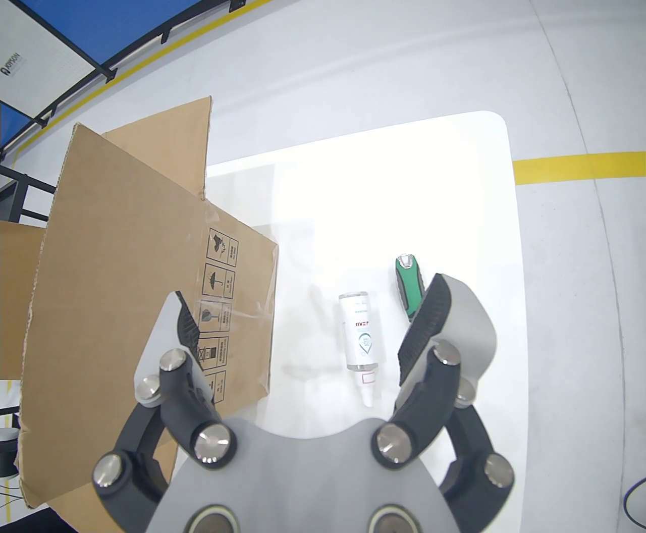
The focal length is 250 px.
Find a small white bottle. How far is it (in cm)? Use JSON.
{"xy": [355, 304], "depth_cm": 31.1}
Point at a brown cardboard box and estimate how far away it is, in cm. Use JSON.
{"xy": [128, 237], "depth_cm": 17.6}
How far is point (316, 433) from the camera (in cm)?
33.0
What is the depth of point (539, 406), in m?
0.673
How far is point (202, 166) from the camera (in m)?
0.248
